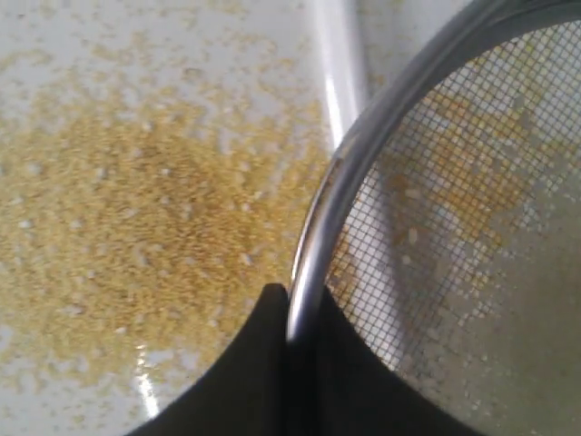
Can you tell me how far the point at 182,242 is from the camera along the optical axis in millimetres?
179

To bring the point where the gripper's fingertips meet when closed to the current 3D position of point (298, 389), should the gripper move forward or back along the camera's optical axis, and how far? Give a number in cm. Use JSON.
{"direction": "back", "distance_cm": 3.2}

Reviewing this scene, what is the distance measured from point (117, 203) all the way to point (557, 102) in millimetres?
190

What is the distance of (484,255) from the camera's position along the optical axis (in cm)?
19.4

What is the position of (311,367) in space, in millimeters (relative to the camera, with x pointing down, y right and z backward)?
(34, 4, -91)

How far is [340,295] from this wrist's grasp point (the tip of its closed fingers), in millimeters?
71

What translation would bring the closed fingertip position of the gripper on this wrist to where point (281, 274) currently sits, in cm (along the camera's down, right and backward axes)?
(0.0, -0.5, -6.4)

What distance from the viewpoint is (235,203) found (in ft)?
0.60

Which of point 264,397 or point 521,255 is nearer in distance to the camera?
point 264,397

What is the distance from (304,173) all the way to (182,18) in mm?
78

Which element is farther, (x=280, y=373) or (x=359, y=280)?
(x=359, y=280)

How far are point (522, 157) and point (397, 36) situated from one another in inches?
2.95

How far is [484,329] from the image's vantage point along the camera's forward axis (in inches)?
7.63

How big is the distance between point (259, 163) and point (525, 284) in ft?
0.41

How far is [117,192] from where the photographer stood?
6.99 inches

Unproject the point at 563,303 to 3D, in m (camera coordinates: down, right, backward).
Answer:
(0.046, 0.119, -0.196)

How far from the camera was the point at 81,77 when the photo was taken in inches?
6.97

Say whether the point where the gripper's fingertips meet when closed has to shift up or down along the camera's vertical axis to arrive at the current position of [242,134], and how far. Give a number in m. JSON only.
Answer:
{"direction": "up", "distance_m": 0.057}

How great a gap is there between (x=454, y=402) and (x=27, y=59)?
0.734 feet

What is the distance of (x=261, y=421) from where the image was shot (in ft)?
0.20

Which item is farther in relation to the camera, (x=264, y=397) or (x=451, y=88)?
(x=451, y=88)

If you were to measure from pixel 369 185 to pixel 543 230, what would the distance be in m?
0.08

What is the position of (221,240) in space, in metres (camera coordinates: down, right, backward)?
(0.017, -0.028, -0.181)

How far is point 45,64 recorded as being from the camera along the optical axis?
0.18 m

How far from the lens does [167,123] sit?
179mm
